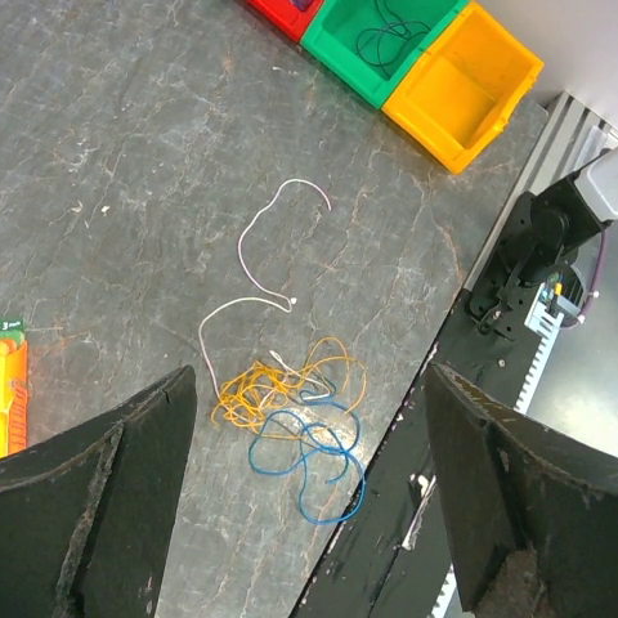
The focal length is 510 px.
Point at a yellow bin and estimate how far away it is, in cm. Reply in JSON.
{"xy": [455, 102], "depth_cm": 65.9}
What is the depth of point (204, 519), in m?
0.434
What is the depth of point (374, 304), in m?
0.541
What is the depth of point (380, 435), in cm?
50.1
